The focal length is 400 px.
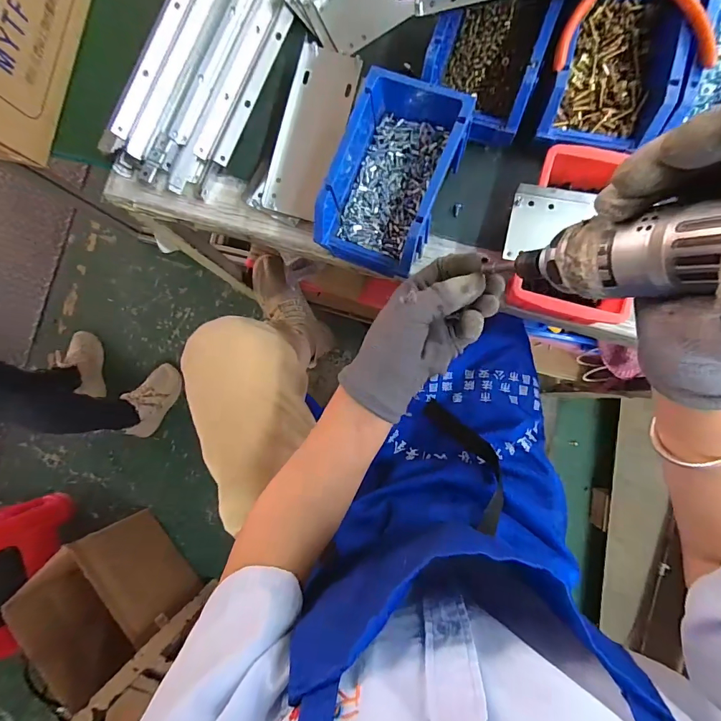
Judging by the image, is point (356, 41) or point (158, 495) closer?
point (356, 41)

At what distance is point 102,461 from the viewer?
1250 mm

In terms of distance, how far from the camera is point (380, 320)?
0.321 metres

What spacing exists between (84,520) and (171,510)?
0.239 m

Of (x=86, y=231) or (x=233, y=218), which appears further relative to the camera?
(x=86, y=231)

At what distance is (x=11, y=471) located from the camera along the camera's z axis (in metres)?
1.265

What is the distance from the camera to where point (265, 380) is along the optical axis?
0.438 m

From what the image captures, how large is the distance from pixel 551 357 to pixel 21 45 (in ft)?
2.945

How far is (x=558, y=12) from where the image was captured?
1.151 ft

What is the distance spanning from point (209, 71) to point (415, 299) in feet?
1.201

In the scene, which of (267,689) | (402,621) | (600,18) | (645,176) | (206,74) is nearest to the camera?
(645,176)

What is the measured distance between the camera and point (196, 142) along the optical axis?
43.6 cm

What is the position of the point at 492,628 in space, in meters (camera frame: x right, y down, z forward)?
(0.083, 0.167, 0.250)

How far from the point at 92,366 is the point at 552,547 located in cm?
129.3

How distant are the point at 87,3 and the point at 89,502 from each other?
4.026 feet

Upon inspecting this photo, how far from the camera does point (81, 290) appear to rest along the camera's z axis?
1.313m

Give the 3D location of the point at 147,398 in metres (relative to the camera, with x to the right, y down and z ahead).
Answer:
(-0.614, 0.108, 1.154)

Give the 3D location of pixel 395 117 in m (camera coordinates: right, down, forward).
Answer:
(0.035, -0.243, 0.401)

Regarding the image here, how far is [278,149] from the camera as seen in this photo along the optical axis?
1.373 feet

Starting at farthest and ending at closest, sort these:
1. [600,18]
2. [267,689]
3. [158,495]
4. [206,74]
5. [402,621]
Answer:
1. [158,495]
2. [206,74]
3. [600,18]
4. [402,621]
5. [267,689]

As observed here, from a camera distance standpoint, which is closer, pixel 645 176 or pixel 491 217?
pixel 645 176

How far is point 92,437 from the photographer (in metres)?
1.255

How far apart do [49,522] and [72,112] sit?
1107 mm
